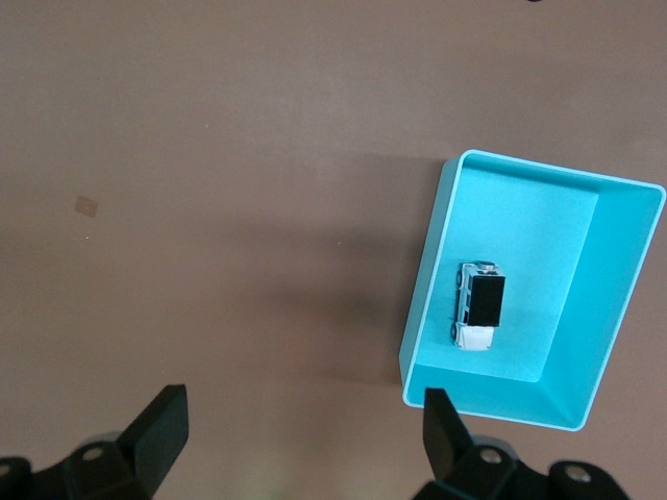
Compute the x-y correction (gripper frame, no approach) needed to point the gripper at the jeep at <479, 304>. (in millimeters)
right: 204 millimeters and down: 53 millimeters
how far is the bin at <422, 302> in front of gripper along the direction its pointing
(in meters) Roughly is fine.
approximately 0.34 meters
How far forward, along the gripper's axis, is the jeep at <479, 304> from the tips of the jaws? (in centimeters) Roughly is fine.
approximately 36 centimeters
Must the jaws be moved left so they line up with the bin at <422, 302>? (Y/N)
N
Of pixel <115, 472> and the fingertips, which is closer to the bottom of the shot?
pixel <115, 472>
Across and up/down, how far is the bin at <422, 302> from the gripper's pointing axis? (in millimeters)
right: 122 millimeters and down: 43 millimeters
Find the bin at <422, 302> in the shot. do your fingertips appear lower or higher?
lower
